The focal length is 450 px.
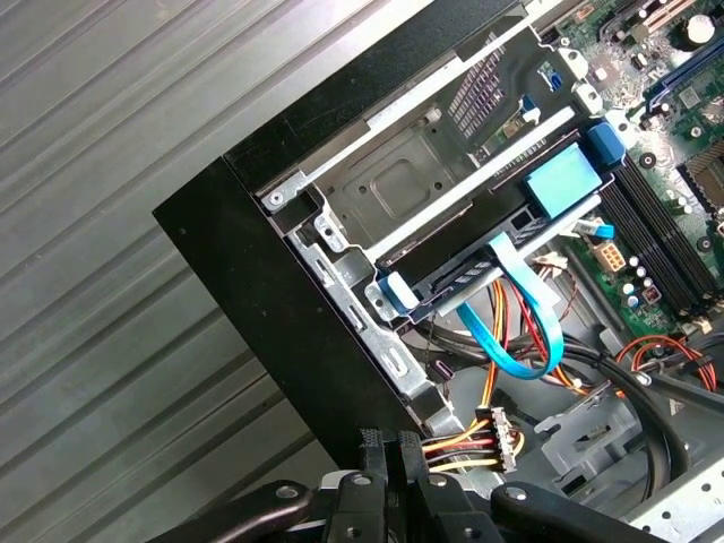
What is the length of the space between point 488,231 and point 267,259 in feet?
0.30

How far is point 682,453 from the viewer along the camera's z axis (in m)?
0.23

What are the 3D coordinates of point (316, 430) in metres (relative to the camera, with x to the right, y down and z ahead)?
(-0.018, 0.059, 0.172)

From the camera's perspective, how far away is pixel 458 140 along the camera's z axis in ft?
1.08

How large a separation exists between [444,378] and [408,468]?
0.15m

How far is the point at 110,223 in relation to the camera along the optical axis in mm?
347

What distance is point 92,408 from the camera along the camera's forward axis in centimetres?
35.0

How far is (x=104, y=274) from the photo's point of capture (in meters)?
0.35

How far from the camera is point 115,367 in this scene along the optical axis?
34.9 cm

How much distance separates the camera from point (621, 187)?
0.32m

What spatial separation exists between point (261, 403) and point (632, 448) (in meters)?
0.28

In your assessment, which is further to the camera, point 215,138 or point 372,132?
point 215,138

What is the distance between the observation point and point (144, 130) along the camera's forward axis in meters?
0.34

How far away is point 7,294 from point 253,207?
0.989ft

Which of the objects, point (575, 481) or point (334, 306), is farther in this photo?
point (575, 481)

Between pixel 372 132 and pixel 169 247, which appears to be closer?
pixel 372 132

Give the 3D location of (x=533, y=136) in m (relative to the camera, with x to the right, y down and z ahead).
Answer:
(0.072, -0.060, 0.188)

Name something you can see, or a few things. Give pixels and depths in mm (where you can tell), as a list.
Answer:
- white connector [500,434]: 173 mm
- disk [460,241]: 190 mm
- blue data cable [551,330]
